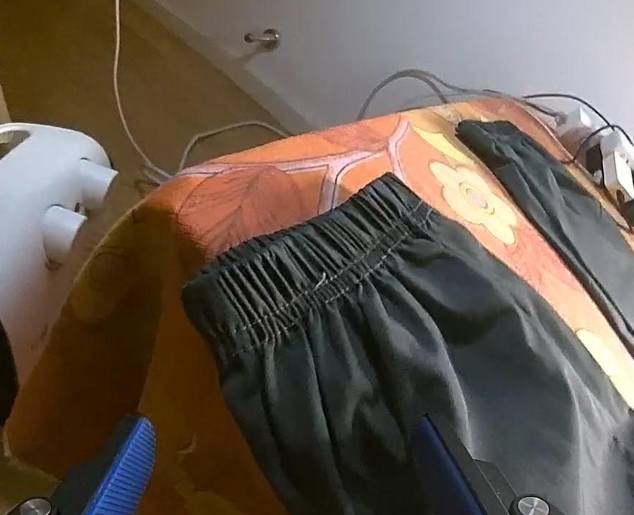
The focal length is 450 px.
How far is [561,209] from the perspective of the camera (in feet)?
0.928

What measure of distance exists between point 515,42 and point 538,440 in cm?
62.4

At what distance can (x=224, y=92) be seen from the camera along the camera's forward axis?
2.780ft

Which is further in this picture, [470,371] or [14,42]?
[14,42]

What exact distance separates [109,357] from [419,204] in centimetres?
15.7

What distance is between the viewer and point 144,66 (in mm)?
796

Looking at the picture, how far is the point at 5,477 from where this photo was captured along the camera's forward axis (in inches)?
11.39

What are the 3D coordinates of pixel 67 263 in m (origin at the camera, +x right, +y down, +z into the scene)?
(-0.158, 0.001, 0.251)

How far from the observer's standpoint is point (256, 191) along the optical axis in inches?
6.28

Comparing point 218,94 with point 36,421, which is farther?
point 218,94

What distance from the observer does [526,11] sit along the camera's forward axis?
52.7 cm

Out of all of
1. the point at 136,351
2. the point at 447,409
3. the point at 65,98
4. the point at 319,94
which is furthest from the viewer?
the point at 319,94

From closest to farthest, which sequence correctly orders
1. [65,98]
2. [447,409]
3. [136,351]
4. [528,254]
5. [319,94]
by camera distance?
[447,409] < [136,351] < [528,254] < [65,98] < [319,94]

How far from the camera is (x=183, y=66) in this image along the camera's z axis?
0.850 metres

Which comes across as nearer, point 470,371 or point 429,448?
point 429,448

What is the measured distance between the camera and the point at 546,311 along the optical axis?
0.572 ft

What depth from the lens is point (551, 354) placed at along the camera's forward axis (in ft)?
0.466

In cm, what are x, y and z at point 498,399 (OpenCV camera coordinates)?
(6.0, 4.5, 13.1)

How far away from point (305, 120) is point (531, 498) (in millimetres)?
832

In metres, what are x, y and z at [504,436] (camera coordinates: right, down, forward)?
(0.060, 0.054, 0.121)

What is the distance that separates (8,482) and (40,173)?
0.905 feet

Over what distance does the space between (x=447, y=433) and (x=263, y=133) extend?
30.75 inches

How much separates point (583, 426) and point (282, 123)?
2.672ft
